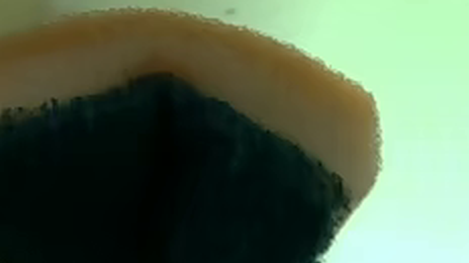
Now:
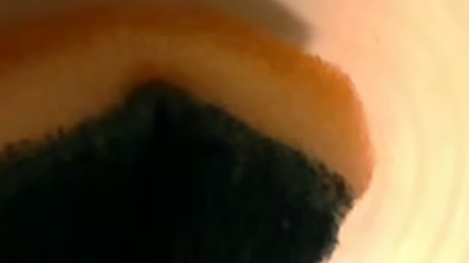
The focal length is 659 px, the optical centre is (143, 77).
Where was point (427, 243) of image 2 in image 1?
[404, 211]
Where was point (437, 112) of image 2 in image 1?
[399, 129]
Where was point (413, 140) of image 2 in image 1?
[386, 147]
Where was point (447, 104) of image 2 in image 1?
[405, 124]
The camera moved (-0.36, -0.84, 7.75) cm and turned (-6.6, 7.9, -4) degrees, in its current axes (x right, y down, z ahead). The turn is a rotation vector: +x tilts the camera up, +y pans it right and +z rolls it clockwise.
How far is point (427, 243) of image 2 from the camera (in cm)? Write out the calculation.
Same point in image 1: (404, 211)
Lens distortion: small
Corrected for the turn = (404, 211) rotated by (6.6, -7.9, 4) degrees = (294, 143)
Parallax in x = 294 - 427 = -133 px
Pixels from centre = 294 - 143 = 151 px
Depth = (focal length * move right - pixels from centre * move ahead) / parallax = (659 * (-0.36) - 151 * 7.75) / (-133) = (-237.24 - 1170.25) / (-133) = -1407.49 / (-133) = 10.6 cm
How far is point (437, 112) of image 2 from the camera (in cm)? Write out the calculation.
Same point in image 1: (399, 129)
Lens distortion: small
Corrected for the turn = (399, 129) rotated by (6.6, -7.9, 4) degrees = (297, 66)
Parallax in x = 297 - 437 = -140 px
Pixels from centre = 297 - 143 = 154 px
Depth = (focal length * move right - pixels from centre * move ahead) / parallax = (659 * (-0.36) - 154 * 7.75) / (-140) = (-237.24 - 1193.5) / (-140) = -1430.74 / (-140) = 10.2 cm
